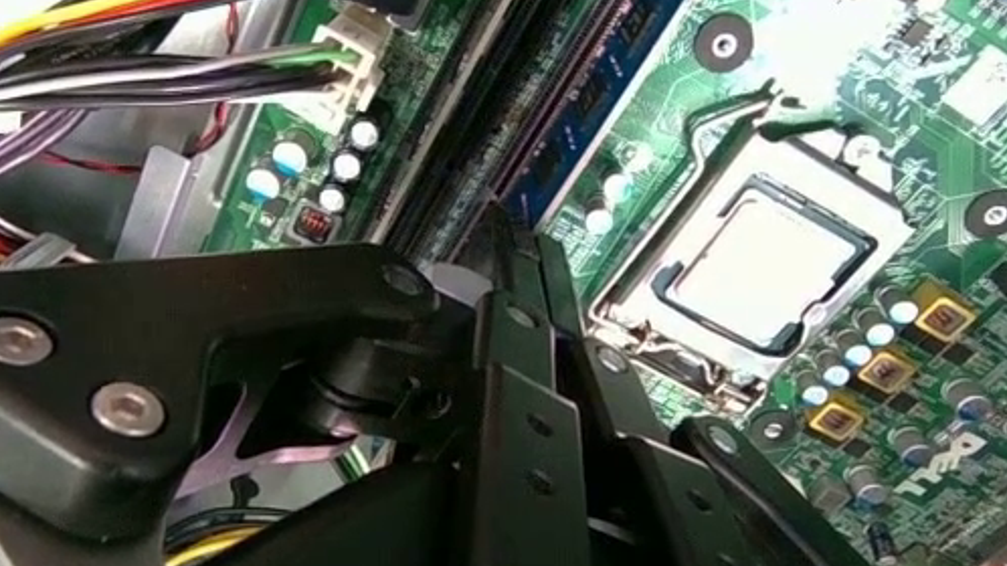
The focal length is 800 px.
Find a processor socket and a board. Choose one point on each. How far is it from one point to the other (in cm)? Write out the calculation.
Processor socket: at (777, 235), depth ≈ 18.1 cm
Board: at (979, 108), depth ≈ 16.6 cm
Offset in the image plane ≈ 4.5 cm
Depth offset = 18.1 - 16.6 = 1.5 cm
Distance = sqrt(offset in the image plane^2 + depth offset^2) = sqrt(4.5^2 + 1.5^2) = 4.7 cm
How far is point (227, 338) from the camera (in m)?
0.09
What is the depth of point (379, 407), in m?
0.11
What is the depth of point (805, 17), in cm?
16.0
